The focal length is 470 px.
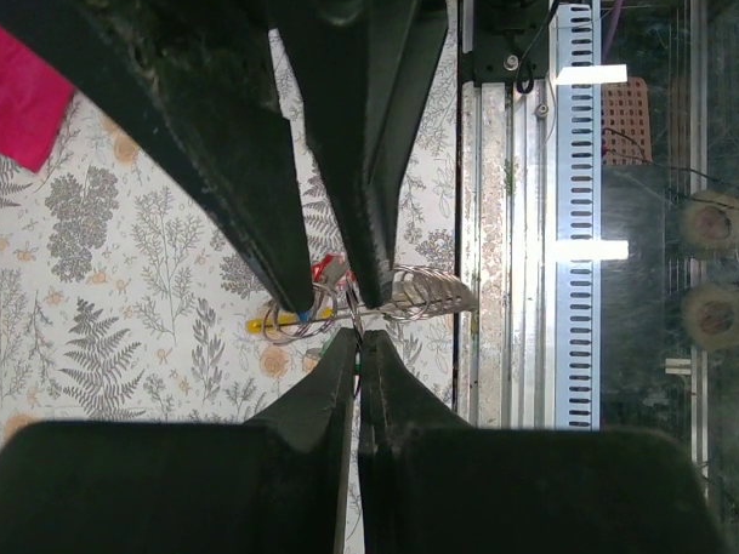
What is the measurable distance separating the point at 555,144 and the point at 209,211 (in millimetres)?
421

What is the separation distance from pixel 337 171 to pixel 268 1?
0.032 m

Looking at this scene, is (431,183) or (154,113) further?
(431,183)

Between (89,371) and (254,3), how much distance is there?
0.511m

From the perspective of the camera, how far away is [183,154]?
0.302ft

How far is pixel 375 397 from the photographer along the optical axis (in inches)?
3.49

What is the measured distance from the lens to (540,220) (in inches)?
17.66

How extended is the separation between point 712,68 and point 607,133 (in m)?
0.112

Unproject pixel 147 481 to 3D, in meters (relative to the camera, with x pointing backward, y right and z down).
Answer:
(-0.031, -0.015, 0.014)

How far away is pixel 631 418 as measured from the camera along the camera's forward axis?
0.430 metres

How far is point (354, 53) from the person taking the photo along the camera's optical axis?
0.245 feet

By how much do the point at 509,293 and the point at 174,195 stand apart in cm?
35.9

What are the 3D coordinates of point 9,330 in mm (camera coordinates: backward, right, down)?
(-520, -403, 60)

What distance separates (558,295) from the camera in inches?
17.44

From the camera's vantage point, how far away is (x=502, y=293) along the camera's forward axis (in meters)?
0.450

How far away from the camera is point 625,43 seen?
1.460ft

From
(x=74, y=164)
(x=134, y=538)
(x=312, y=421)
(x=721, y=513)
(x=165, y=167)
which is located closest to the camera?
(x=134, y=538)

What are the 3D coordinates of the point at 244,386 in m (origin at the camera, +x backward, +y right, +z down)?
(-0.481, -0.128, 0.112)

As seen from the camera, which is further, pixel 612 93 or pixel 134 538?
pixel 612 93

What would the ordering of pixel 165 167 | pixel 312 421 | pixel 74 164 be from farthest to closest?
pixel 74 164, pixel 165 167, pixel 312 421

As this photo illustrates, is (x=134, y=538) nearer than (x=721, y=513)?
Yes

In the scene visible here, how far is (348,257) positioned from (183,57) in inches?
2.10

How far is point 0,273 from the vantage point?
1.721 ft
